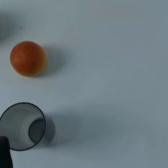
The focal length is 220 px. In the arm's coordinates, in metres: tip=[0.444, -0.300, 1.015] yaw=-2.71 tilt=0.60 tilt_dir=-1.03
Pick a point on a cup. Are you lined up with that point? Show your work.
Cup: at (23, 126)
Going straight down, the gripper lands at: (94, 132)
Gap right in the picture ≈ -0.124 m
Gap up in the picture ≈ 0.012 m
Picture right, in the arm's axes = (cos(yaw), sin(yaw)) = (cos(-2.71), sin(-2.71)) = (-0.908, -0.418)
Picture up, in the arm's axes = (-sin(yaw), cos(yaw)) = (0.418, -0.908)
Move = gap right * picture right + gap up * picture up = -0.124 * (-0.908, -0.418) + 0.012 * (0.418, -0.908) = (0.118, 0.041) m
Goal = tip + move = (0.444, -0.300) + (0.118, 0.041) = (0.562, -0.259) m
Length of the move = sqrt(0.118^2 + 0.041^2) = 0.125 m
Lined up (within 0.02 m)? 0.125 >= 0.02, so no
